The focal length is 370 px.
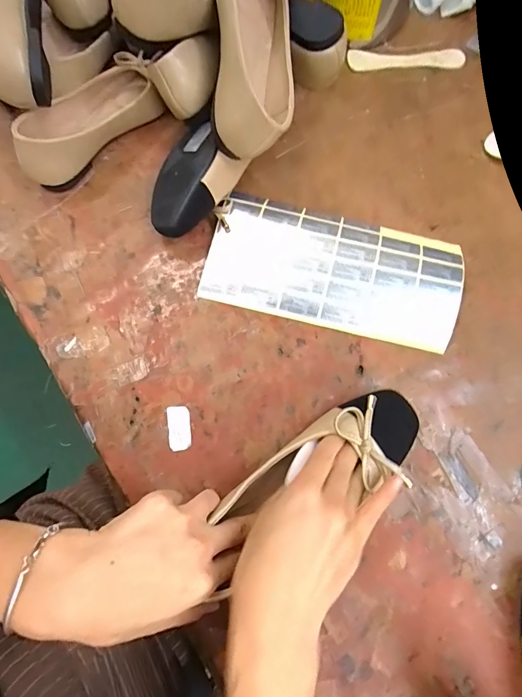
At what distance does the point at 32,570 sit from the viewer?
0.705 feet

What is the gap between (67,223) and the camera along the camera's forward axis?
41.1 centimetres

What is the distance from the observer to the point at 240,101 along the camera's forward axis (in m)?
0.334

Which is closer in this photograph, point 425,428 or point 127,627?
point 127,627

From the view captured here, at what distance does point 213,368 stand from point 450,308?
0.236m

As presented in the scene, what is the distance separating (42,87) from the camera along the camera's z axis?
373mm

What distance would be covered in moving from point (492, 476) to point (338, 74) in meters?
0.487

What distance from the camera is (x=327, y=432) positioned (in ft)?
1.003

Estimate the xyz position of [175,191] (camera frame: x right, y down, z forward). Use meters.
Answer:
(-0.085, -0.155, 0.372)

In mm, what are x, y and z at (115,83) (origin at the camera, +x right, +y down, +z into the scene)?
(-172, -314, 444)

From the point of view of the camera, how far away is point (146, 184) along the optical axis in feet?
1.409

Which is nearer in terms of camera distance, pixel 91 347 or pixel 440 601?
pixel 440 601

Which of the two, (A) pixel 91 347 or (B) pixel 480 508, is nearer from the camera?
(B) pixel 480 508

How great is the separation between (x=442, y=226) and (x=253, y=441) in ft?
1.002

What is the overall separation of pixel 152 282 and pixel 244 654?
32.1 centimetres

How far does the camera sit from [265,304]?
37.9 cm

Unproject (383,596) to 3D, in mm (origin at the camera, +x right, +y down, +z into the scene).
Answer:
(102, 205, 310)

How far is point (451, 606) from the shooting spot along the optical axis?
0.306m

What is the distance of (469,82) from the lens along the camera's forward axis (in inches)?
18.14

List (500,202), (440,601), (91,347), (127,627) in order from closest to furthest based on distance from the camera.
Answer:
(127,627) → (440,601) → (91,347) → (500,202)

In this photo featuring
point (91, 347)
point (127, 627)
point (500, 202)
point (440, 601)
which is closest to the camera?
point (127, 627)

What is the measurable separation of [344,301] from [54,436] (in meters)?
0.974

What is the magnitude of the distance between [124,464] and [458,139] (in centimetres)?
50.5
